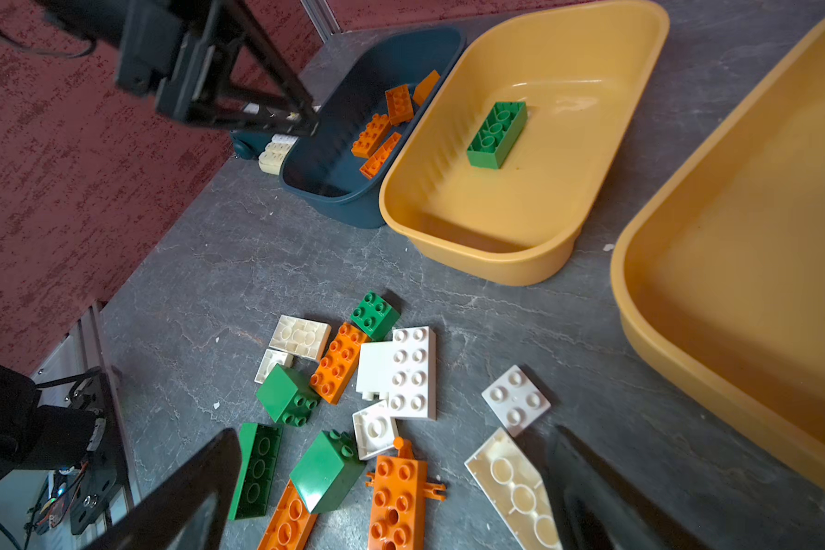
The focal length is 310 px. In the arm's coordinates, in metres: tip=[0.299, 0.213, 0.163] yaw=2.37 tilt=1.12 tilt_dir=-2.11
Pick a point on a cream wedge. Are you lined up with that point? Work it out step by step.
Cream wedge: at (511, 485)
Where the gripper would land if it went straight down: (479, 478)
Error right in the image ≈ 0.018 m
Error up in the image ≈ -0.003 m
Image right, in the arm's axes = (cos(yaw), sin(yaw)) = (cos(2.37), sin(2.37)) = (-0.717, 0.697)
Image up, in the arm's axes = (-sin(yaw), cos(yaw)) = (-0.697, -0.717)
Move = error right × image right + error up × image up = 0.018 × (-0.717, 0.697) + (-0.003) × (-0.697, -0.717) = (-0.011, 0.015) m
New position = tip + move = (0.299, 0.213) + (-0.011, 0.015) = (0.288, 0.228) m
Distance to move = √((-0.011)² + 0.015²) = 0.019 m
Lined up (within 0.02 m)? 0.019 < 0.02, so yes
